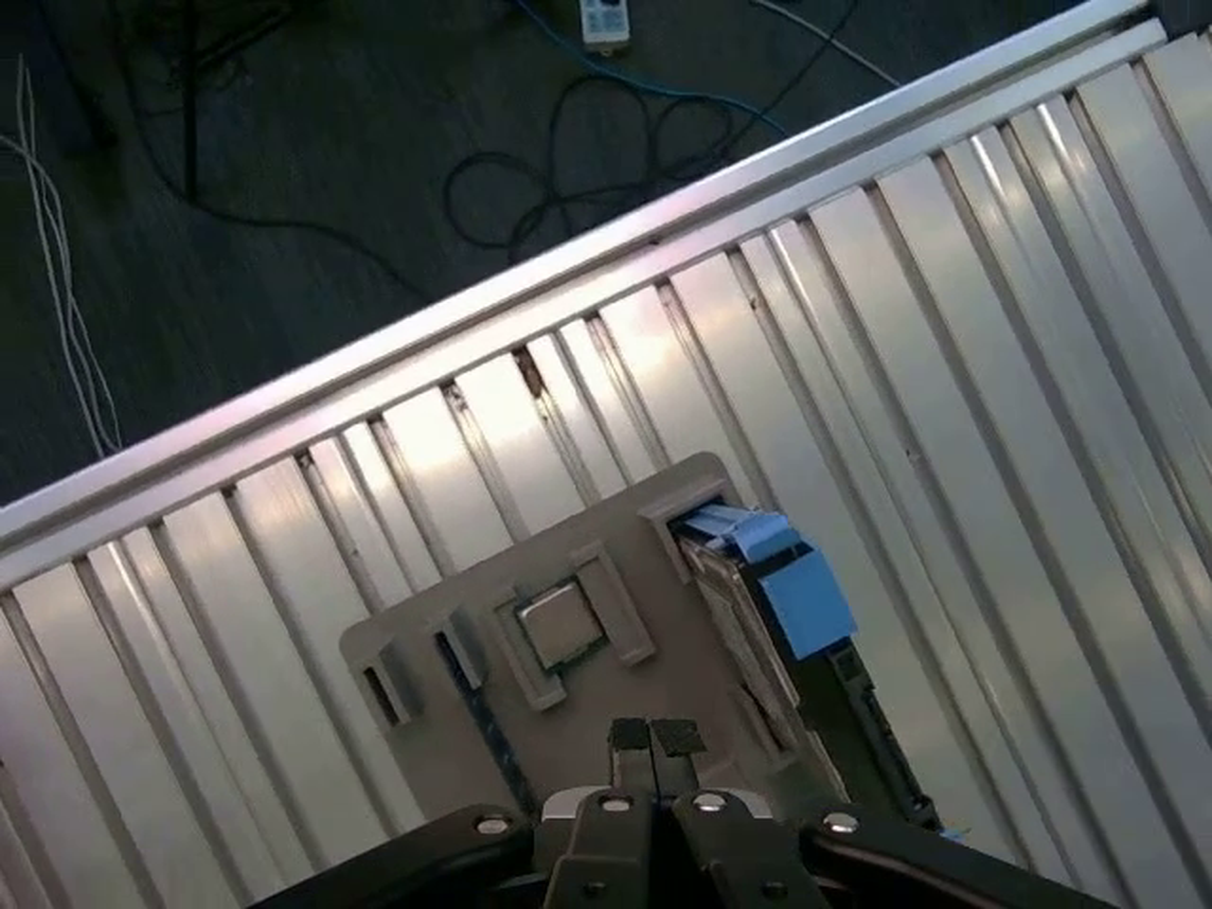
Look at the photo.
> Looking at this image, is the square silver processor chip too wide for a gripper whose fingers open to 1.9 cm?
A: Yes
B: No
A
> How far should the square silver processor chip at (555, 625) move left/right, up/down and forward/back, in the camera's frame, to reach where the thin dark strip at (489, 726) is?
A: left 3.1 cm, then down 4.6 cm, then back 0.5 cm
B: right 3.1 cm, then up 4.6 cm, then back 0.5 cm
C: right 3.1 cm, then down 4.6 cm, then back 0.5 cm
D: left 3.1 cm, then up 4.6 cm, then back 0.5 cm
A
